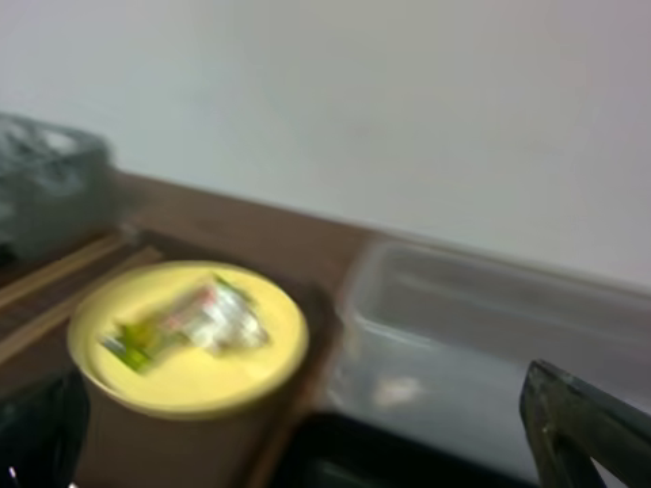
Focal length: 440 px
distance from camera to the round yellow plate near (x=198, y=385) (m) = 0.33
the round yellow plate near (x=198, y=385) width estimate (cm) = 19
